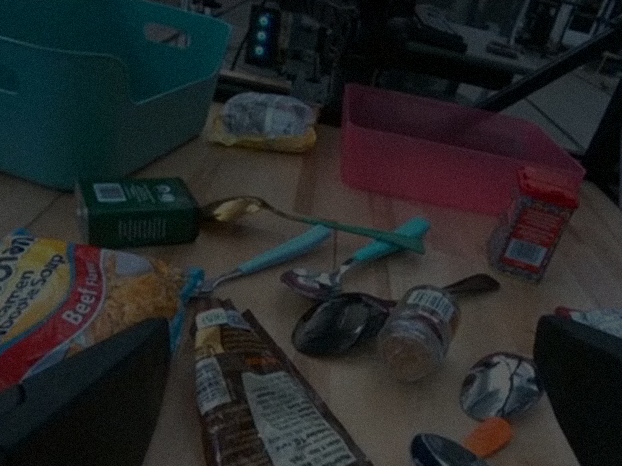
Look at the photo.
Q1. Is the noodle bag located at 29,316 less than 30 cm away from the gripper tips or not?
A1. yes

